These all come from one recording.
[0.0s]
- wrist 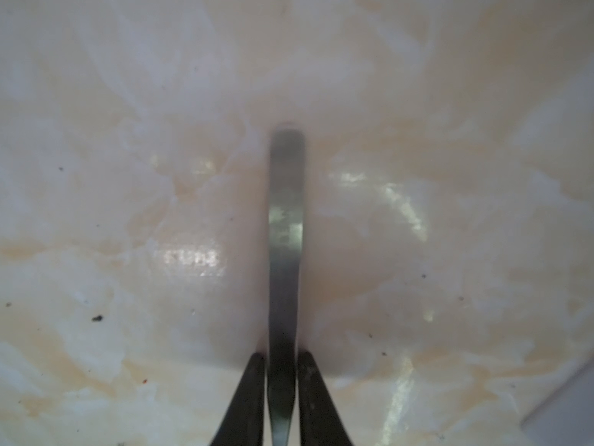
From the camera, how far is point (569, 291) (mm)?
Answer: Roughly 87 millimetres.
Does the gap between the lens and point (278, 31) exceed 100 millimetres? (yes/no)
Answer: No.
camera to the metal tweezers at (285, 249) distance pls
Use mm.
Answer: I'd say 78 millimetres.
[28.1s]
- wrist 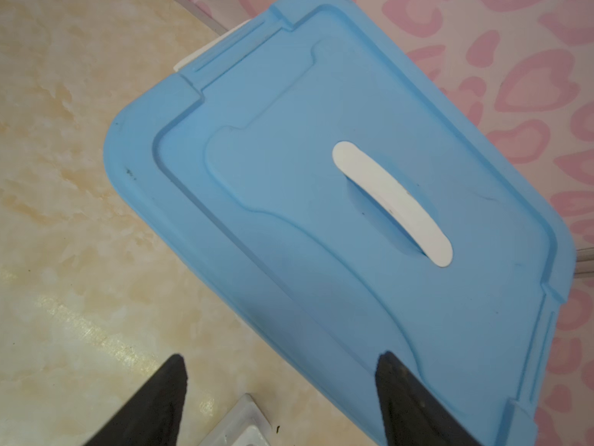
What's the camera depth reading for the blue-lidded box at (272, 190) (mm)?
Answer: About 161 millimetres.
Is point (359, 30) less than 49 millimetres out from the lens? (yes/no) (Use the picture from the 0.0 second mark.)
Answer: No.
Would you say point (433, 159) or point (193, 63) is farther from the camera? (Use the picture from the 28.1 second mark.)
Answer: Probably point (433, 159).
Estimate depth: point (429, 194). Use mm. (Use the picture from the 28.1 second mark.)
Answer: Roughly 209 millimetres from the viewpoint.
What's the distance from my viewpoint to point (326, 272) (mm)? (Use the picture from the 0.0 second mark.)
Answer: I'd estimate 84 millimetres.
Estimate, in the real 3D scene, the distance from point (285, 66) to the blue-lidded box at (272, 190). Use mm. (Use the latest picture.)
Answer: Straight line: 97 millimetres.
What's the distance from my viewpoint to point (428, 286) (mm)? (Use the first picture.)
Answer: 86 millimetres or so.
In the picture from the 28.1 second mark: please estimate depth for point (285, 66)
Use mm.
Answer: About 193 millimetres from the camera.
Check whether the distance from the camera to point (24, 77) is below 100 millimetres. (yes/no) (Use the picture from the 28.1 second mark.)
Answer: No.
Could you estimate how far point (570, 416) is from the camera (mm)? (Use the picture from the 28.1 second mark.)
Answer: Approximately 394 millimetres.
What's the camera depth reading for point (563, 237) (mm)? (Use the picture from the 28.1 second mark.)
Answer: Around 249 millimetres.
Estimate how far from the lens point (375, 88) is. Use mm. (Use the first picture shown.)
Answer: The depth is 66 millimetres.
